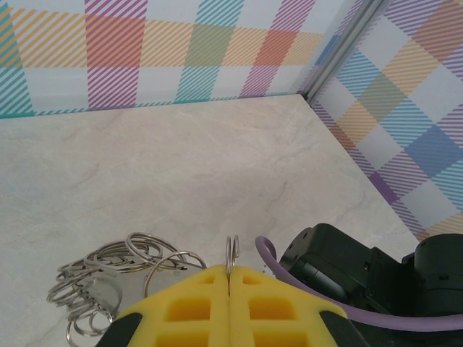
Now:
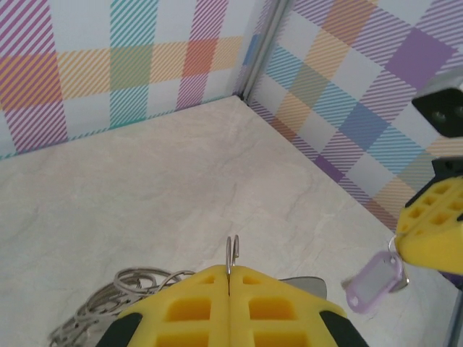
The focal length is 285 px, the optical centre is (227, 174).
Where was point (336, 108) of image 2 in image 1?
[406, 127]
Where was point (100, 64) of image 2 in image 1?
[181, 38]
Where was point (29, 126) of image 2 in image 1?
[104, 86]
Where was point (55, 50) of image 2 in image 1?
[145, 16]
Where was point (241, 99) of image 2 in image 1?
[305, 99]
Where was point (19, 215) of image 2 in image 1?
[82, 167]
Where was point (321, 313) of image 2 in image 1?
on the gripper
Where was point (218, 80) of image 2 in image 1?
[286, 75]
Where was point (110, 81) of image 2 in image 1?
[186, 56]
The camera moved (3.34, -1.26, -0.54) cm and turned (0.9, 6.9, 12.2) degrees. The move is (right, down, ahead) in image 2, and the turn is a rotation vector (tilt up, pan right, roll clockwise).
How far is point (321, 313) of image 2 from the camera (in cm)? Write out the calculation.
In image 1: it moves with the camera, so can't triangulate
Depth ≈ 6.3 cm
